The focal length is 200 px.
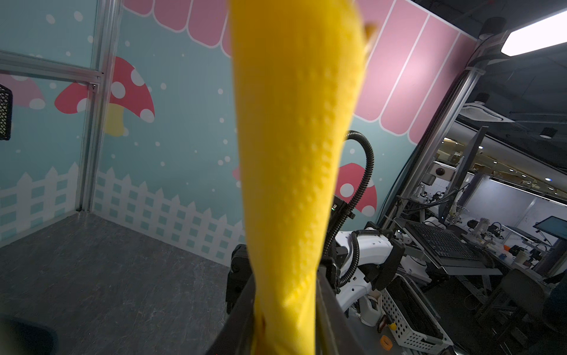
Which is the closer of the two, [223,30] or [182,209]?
[223,30]

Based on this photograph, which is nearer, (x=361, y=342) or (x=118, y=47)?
(x=118, y=47)

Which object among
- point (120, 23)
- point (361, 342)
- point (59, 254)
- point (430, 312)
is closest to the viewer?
point (59, 254)

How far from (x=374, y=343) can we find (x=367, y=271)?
16.26 inches

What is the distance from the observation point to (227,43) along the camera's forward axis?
58.3 cm

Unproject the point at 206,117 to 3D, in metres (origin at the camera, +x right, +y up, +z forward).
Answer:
(-0.260, 0.162, 0.638)

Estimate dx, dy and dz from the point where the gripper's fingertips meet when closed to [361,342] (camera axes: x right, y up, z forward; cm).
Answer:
(24.7, -47.5, 55.8)

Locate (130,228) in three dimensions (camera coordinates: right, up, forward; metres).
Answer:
(-0.596, -0.202, 0.750)

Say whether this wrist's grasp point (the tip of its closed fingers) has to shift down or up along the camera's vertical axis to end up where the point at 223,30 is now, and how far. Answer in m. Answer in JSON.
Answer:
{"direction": "up", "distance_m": 0.433}

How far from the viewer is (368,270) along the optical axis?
0.449 metres

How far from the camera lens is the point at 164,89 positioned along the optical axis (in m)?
0.622

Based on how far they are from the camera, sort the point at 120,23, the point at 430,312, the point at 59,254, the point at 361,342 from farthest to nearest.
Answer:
the point at 430,312
the point at 361,342
the point at 120,23
the point at 59,254

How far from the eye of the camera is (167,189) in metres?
0.704

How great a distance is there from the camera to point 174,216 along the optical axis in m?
0.730

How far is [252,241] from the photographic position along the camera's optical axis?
2.61 inches

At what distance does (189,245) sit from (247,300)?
80.5 cm

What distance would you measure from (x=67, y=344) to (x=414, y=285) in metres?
1.122

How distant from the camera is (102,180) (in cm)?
70.4

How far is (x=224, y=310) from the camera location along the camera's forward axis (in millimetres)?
574

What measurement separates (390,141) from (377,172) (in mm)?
103

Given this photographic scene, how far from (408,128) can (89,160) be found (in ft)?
3.456

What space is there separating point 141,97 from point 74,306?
537 mm

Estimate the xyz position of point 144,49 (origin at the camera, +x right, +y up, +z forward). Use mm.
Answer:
(-431, 343, 596)

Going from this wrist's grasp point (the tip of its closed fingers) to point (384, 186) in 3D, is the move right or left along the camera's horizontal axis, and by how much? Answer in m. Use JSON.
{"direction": "right", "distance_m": 0.335}

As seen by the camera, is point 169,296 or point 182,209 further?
point 182,209

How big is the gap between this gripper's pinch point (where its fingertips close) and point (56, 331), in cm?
61.9

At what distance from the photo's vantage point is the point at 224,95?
61.9 cm
